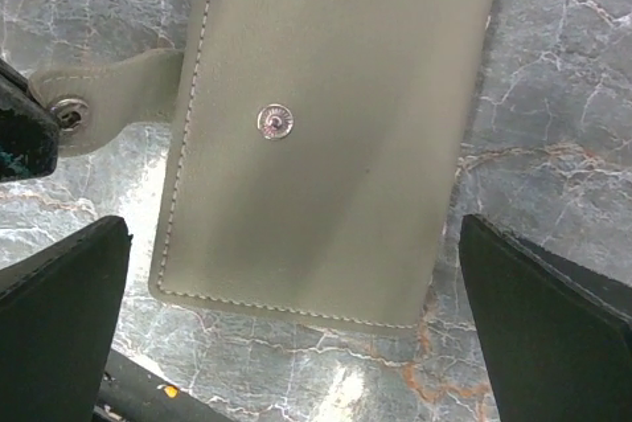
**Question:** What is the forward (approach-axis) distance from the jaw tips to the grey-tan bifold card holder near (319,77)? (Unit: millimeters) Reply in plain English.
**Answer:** The gripper's remaining advance to be level with the grey-tan bifold card holder near (319,77) is 26 mm.

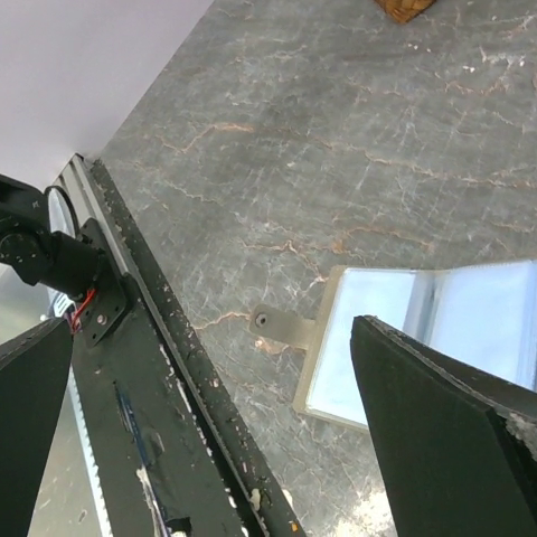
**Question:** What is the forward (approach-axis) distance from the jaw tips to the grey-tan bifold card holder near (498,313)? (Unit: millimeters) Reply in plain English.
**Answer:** The gripper's remaining advance to be level with the grey-tan bifold card holder near (498,313) is 49 mm.

